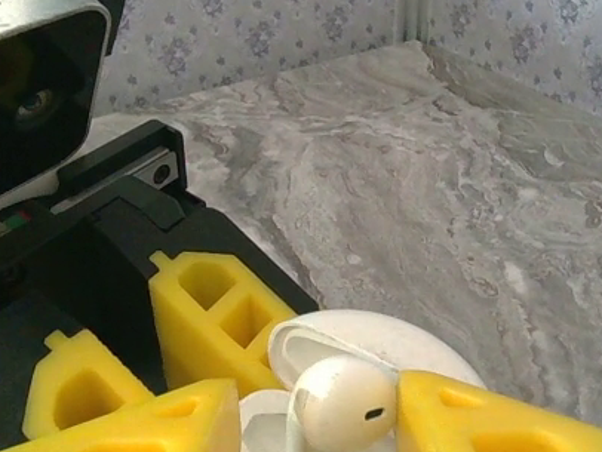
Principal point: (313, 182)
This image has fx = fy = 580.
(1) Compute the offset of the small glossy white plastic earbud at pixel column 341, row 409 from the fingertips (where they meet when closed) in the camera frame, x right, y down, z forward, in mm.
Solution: (3, -3, -11)
